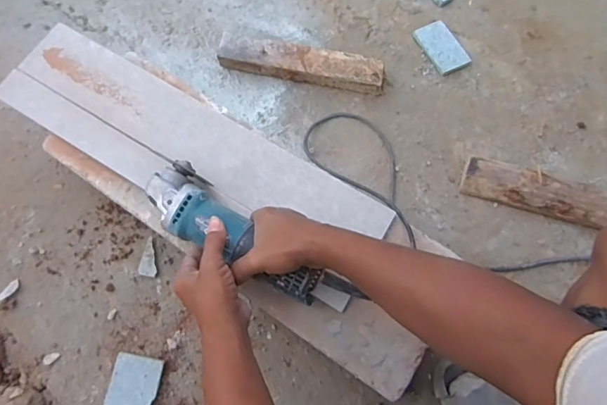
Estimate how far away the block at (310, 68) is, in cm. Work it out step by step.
Endpoints: (219, 48), (385, 79)
True size ≈ 29.3 cm
Size in the image = √((385 - 219)² + (79 - 48)²) = 169 px
Focal length ≈ 450 px
Depth = focal length · true size / size in the image = 450 · 29.3 / 169 = 78.0 cm
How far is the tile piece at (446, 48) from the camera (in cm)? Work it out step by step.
Endpoints: (425, 25), (458, 70)
True size ≈ 9.8 cm
Size in the image = √((458 - 425)² + (70 - 25)²) = 56 px
Depth = focal length · true size / size in the image = 450 · 9.8 / 56 = 78.8 cm
